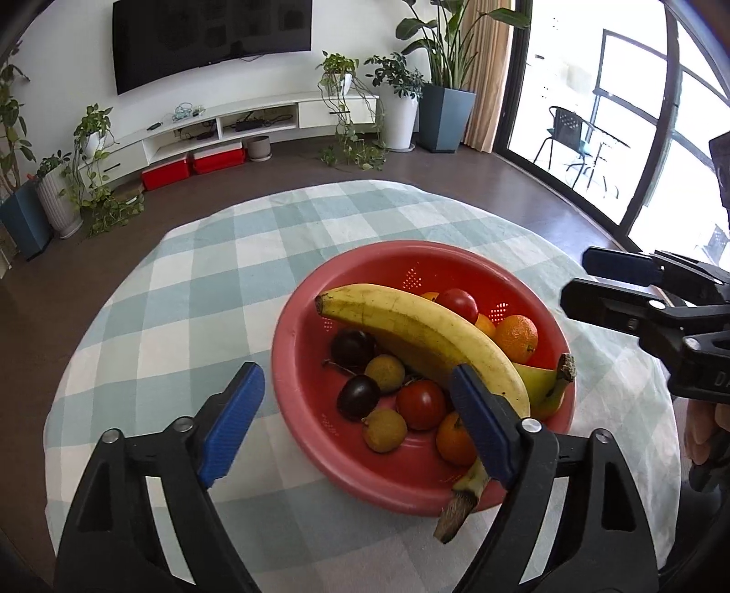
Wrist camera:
In terms of distance to the camera, between the blue-and-white checked cloth at (205, 296) and the red bowl at (292, 365) the larger belongs to the blue-and-white checked cloth.
Of pixel (296, 382) and pixel (418, 64), the one sitting further away is pixel (418, 64).
Comparing how far the long banana at (419, 333) and pixel (368, 91) are from the camera, the farther is pixel (368, 91).
Of pixel (416, 291) and pixel (417, 86), the lower depth value goes to pixel (416, 291).
In camera coordinates, pixel (447, 298) has a depth of 7.2 inches.
